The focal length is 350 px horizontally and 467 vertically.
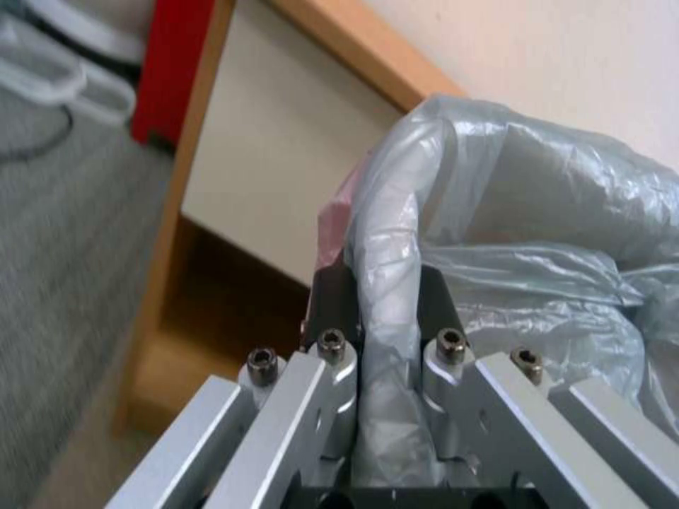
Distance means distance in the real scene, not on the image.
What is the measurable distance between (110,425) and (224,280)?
8.39 inches

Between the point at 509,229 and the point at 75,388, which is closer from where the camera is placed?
the point at 509,229

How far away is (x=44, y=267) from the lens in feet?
1.619

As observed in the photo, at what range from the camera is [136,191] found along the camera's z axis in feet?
2.215

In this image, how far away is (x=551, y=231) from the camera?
0.137 metres

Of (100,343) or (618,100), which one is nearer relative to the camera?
(100,343)

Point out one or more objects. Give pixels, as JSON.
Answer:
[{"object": "garbage bag", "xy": [396, 234]}]

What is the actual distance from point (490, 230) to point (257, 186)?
0.635 ft

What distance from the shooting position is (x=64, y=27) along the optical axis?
747 millimetres

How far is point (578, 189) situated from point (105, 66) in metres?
0.996

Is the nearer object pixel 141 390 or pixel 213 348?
pixel 141 390

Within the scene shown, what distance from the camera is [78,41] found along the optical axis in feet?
2.524

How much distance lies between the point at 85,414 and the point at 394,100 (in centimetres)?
45.0

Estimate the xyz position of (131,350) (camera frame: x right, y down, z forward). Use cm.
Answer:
(-21.8, 7.7, 35.9)

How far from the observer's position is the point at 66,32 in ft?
2.469

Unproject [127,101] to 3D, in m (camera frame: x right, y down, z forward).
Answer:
(-0.499, -0.268, 0.807)

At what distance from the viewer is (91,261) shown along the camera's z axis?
53.9 cm

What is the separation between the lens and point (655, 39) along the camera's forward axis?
56.4 centimetres
